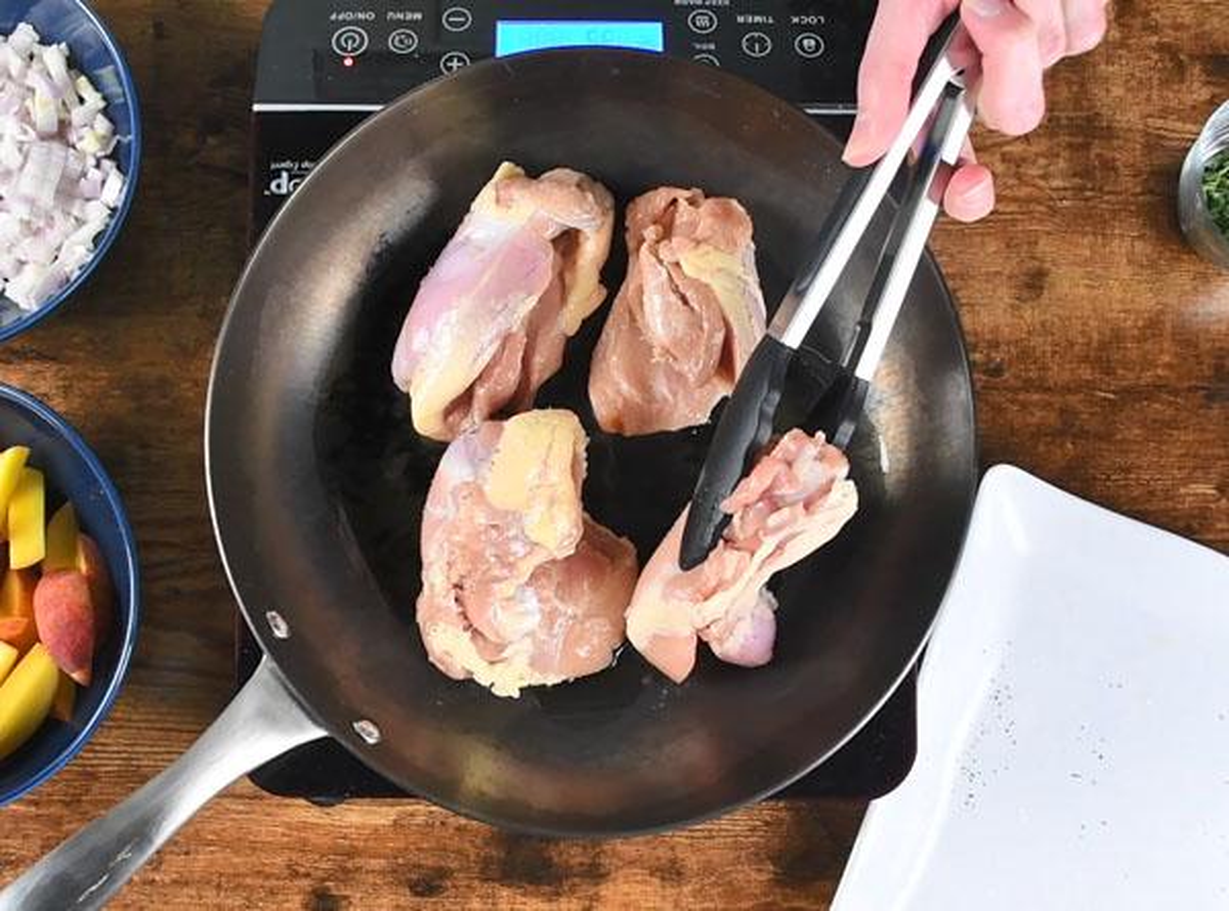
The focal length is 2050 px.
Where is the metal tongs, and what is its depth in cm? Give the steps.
Location: (818, 293)
Opposite edges: (683, 568), (957, 15)
Apparent span = √((957 − 683)² + (568 − 15)²) = 617 px
Physical span ≈ 22.7 cm
Depth = focal length × physical span / apparent span = 2050 × 22.7 / 617 = 75.4 cm
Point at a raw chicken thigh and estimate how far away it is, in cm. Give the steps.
Location: (519, 559)
Opposite edges: (511, 418), (529, 684)
Apparent span = √((529 − 511)² + (684 − 418)²) = 267 px
Physical span ≈ 10.5 cm
Depth = focal length × physical span / apparent span = 2050 × 10.5 / 267 = 80.6 cm
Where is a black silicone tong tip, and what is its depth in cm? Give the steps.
Location: (734, 447)
Opposite edges: (685, 568), (777, 340)
Apparent span = √((777 − 685)² + (568 − 340)²) = 246 px
Physical span ≈ 9.1 cm
Depth = focal length × physical span / apparent span = 2050 × 9.1 / 246 = 75.8 cm
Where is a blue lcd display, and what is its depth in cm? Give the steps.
Location: (576, 35)
Opposite edges: (496, 35), (664, 35)
Apparent span = 664 − 496 = 168 px
Physical span ≈ 7.1 cm
Depth = focal length × physical span / apparent span = 2050 × 7.1 / 168 = 86.6 cm
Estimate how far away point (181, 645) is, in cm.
86.7
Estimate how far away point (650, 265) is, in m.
0.819
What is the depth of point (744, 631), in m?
0.819
